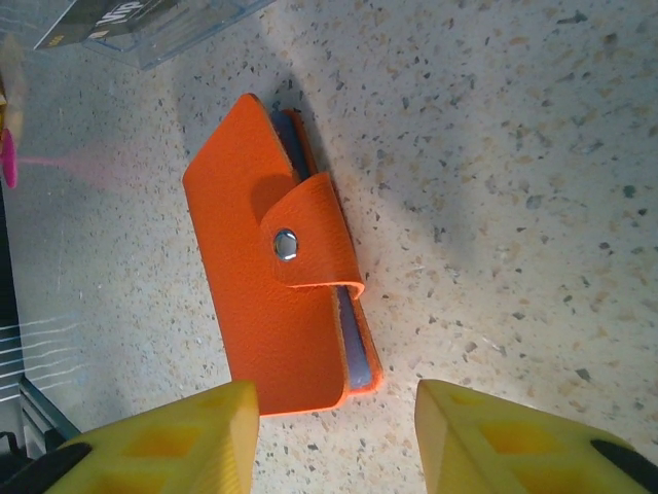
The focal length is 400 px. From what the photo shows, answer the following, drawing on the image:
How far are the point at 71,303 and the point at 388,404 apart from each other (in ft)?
1.189

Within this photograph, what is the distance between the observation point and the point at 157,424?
2.83 inches

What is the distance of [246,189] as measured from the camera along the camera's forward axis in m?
0.139

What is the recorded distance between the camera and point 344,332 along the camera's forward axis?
0.123 meters

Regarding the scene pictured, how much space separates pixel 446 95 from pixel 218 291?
0.108 meters

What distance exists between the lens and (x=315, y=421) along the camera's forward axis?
152 millimetres

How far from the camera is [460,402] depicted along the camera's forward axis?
0.255 ft

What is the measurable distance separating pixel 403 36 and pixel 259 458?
176mm

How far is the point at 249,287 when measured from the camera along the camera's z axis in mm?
143

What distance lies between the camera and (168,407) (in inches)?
3.04

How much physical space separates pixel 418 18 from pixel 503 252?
66mm

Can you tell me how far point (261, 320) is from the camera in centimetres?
14.0

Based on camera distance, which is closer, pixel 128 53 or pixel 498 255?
pixel 498 255

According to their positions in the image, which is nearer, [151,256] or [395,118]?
[395,118]

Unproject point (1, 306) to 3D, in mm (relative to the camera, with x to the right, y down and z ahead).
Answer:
(-508, 85, 615)

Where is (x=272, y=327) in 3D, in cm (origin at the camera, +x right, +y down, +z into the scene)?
(-1.9, 2.6, 13.6)

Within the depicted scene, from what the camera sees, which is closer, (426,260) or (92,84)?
(426,260)

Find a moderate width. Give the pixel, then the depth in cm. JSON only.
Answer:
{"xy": [278, 319], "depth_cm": 13.3}
